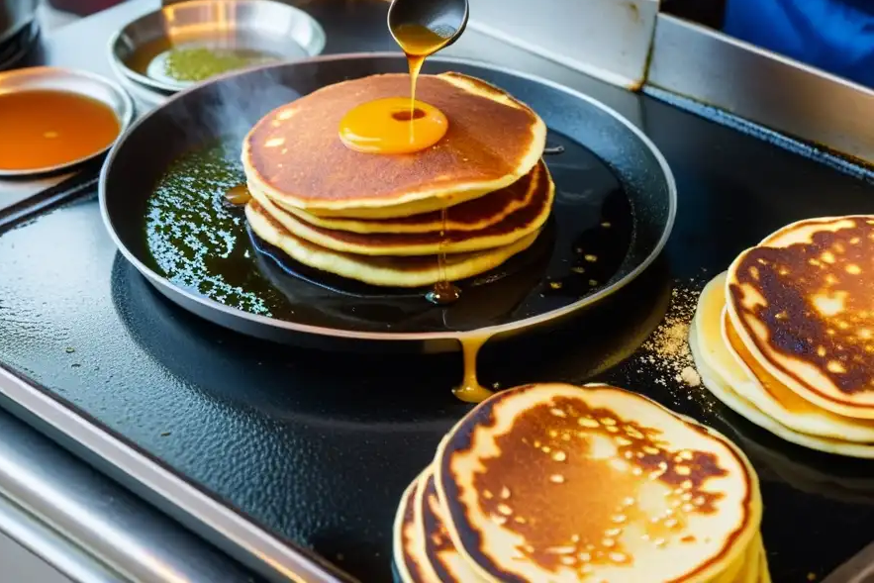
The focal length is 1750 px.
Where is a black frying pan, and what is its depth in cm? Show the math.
Location: (355, 314)
Endpoints: (104, 208), (671, 225)
Size in the image = √((671 - 104)² + (225 - 208)²) = 567 px
Actual size ≈ 29.7 cm
Distance = focal length × actual size / size in the image = 1750 × 29.7 / 567 = 91.7 cm
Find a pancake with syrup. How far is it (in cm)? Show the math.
Location: (394, 179)
Endpoints: (244, 161), (545, 134)
Size in the image = √((545 - 244)² + (161 - 134)²) = 302 px
Actual size ≈ 15.4 cm
Distance = focal length × actual size / size in the image = 1750 × 15.4 / 302 = 89.2 cm
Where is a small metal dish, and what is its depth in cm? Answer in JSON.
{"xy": [18, 84], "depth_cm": 105.8}
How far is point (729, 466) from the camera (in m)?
0.738
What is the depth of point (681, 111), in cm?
105.1
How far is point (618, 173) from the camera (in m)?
0.973
